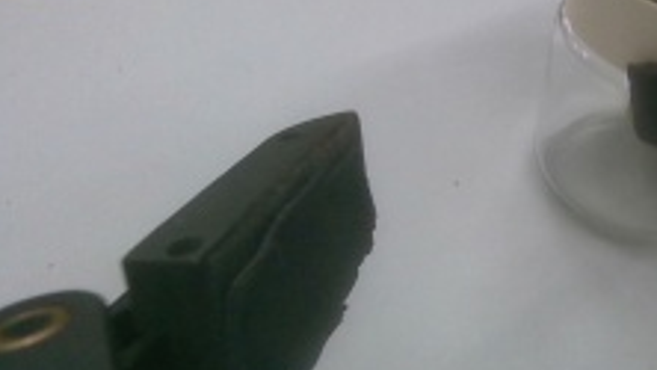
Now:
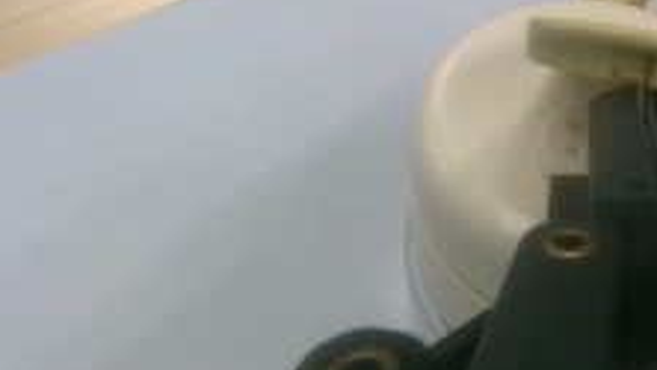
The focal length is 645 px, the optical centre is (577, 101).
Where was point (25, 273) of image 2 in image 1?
[216, 81]
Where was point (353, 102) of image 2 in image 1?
[473, 20]
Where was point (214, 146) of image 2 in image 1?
[362, 30]
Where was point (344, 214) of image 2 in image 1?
[466, 85]
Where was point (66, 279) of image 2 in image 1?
[247, 90]
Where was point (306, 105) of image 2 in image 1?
[435, 16]
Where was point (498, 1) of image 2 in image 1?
out of view
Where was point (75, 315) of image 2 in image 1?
[253, 112]
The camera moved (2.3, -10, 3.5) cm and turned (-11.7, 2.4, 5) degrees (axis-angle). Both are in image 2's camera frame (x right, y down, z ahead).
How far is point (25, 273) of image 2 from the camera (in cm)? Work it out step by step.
In image 1: (216, 81)
Lens distortion: too large to triangulate
Estimated depth ≈ 20.4 cm
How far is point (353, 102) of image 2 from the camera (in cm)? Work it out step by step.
In image 1: (473, 20)
Lens distortion: small
Corrected for the turn = (473, 20) rotated by (11.7, -2.4, -5) degrees = (426, -109)
Shift in y = -109 - 102 = -211 px
Pixels from centre = -109 - 101 = -210 px
Depth = (focal length · move down - pixels from centre · move ahead) / shift = (645 · (-10) - (-210) · 3.5) / (-211) = (-6450 - (-735)) / (-211) = -5715 / (-211) = 27.1 cm
